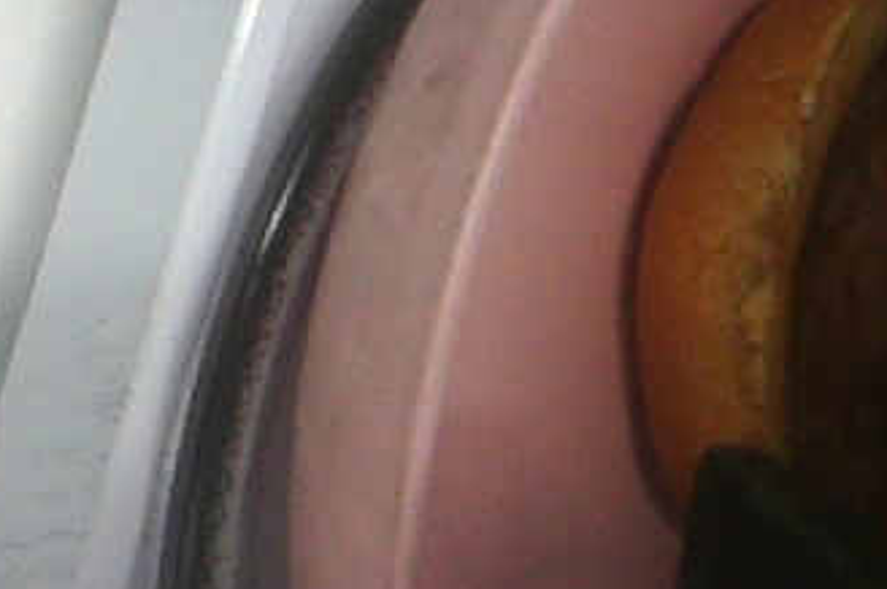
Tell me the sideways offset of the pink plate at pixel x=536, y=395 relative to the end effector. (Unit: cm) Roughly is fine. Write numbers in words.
Right: four centimetres.
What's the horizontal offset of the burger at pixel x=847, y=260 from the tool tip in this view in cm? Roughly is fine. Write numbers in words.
Right: eight centimetres.
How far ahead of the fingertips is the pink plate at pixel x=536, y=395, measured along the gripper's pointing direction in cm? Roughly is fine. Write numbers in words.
Seven centimetres.
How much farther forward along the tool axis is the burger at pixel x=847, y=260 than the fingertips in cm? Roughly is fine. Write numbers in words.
Six centimetres.
